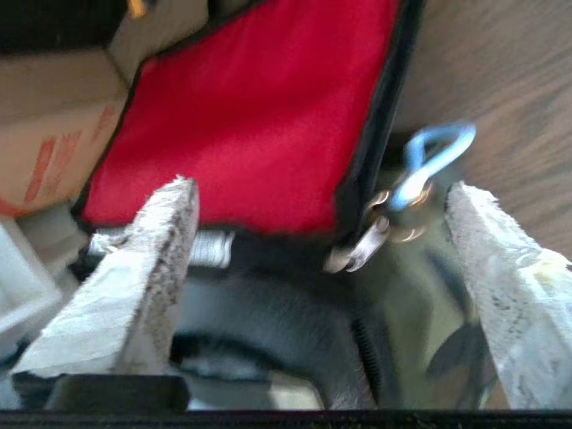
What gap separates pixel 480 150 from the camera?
0.847 feet

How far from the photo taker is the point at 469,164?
26.6cm

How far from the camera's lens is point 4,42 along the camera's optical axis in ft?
1.102

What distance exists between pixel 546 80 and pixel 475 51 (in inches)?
1.74

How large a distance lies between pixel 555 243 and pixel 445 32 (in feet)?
0.506

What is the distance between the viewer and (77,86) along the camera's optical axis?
1.360ft

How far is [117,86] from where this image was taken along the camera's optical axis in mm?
444

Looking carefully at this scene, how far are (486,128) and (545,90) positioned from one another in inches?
1.50

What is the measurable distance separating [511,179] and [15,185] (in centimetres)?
52.7

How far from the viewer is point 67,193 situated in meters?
0.594

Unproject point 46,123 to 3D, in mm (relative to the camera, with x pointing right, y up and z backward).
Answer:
(-238, 90, -386)

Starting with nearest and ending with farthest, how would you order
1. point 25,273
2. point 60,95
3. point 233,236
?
point 233,236 → point 60,95 → point 25,273

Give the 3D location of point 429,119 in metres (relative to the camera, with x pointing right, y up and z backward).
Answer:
(0.102, 0.067, -0.273)

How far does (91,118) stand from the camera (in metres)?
0.430

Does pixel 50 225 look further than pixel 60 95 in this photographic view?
Yes

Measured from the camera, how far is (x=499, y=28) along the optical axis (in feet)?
0.740

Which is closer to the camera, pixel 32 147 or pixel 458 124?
pixel 458 124

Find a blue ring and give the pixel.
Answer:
(432, 155)
